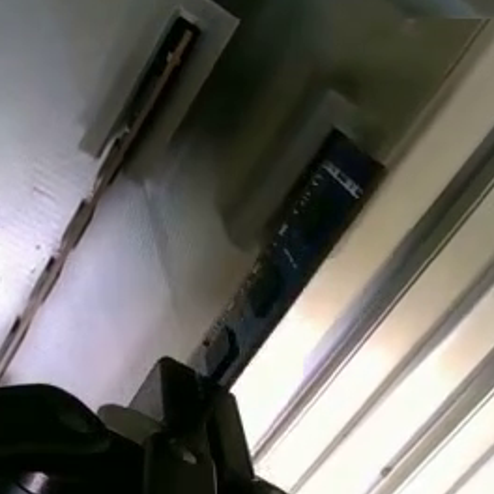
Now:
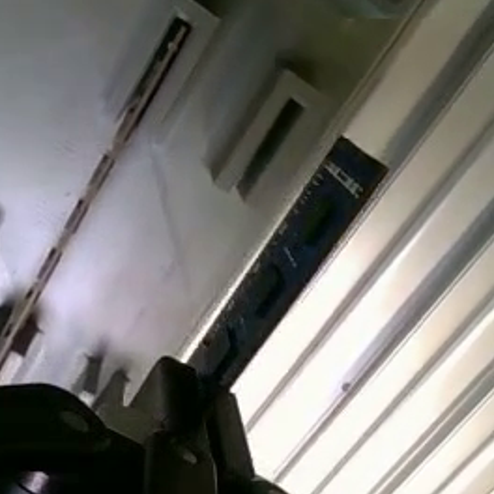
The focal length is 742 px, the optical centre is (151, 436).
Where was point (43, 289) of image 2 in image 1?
[9, 363]
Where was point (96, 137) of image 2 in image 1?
[72, 174]
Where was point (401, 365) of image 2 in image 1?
[456, 452]
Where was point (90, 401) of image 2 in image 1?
out of view
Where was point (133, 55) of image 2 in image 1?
[121, 68]
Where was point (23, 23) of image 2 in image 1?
out of view
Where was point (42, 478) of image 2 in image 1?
on the gripper
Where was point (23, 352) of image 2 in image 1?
out of view
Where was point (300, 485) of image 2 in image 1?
out of view
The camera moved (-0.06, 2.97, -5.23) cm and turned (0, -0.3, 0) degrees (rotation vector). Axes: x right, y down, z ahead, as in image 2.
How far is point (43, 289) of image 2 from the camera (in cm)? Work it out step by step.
Match in image 1: (9, 363)
Lens distortion: small
With the camera's turn undone = (9, 363) rotated by (0, 0.3, 0) degrees = (13, 363)
Shift in y = 363 − 289 = 74 px
Pixels from centre = 363 − 436 = -73 px
Depth = (focal length × move down − pixels from centre × move ahead) / shift = (742 × 2.97 − (-73) × (-5.23)) / 74 = (2203.74 − 381.79) / 74 = 1821.95 / 74 = 24.6 cm
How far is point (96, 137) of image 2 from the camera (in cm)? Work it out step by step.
Match in image 1: (72, 174)
Lens distortion: small
With the camera's turn undone = (72, 174) rotated by (0, 0.3, 0) degrees = (76, 174)
Shift in y = 174 − 137 = 37 px
Pixels from centre = 174 − 436 = -262 px
Depth = (focal length × move down − pixels from centre × move ahead) / shift = (742 × 2.97 − (-262) × (-5.23)) / 37 = (2203.74 − 1370.26) / 37 = 833.48 / 37 = 22.5 cm
